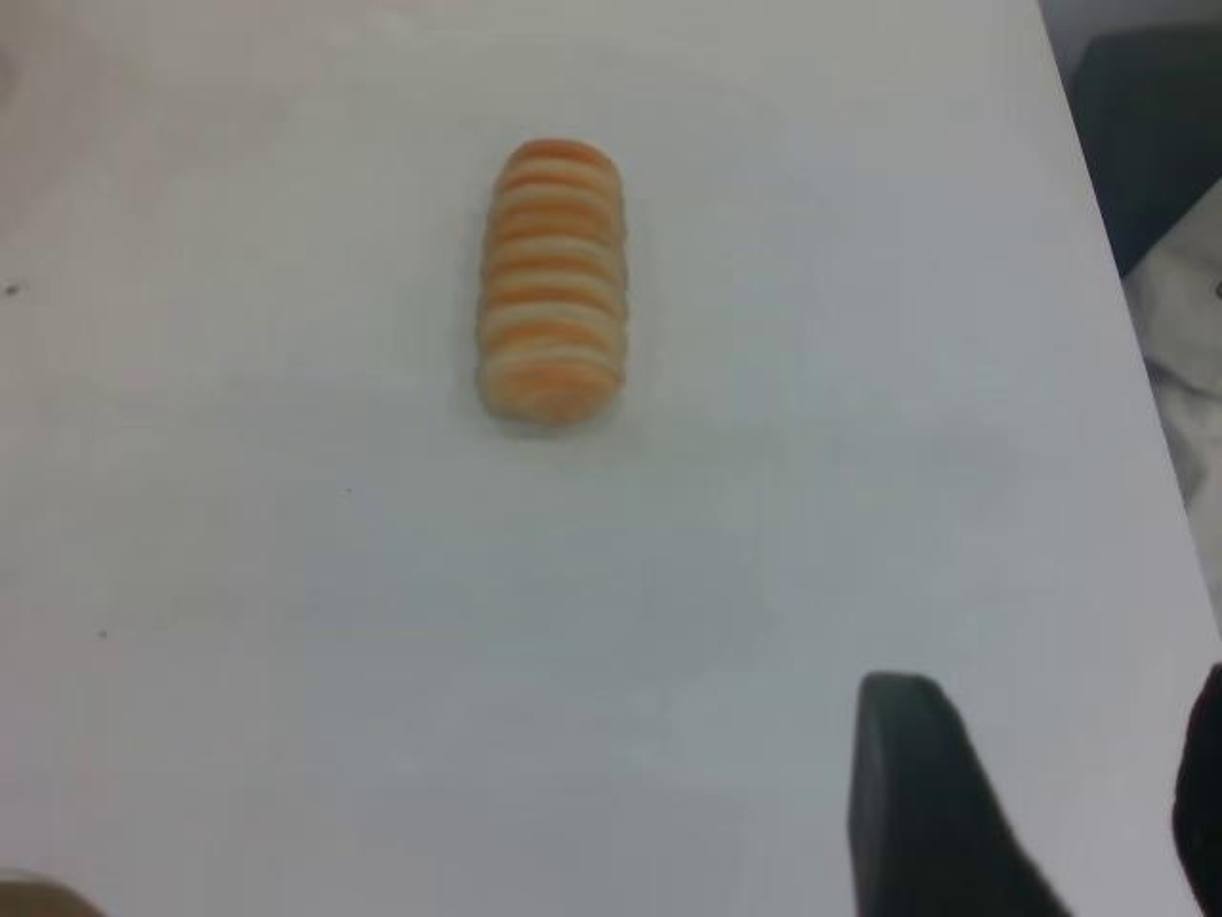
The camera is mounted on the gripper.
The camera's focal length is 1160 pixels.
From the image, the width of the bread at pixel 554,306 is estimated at 6 centimeters.
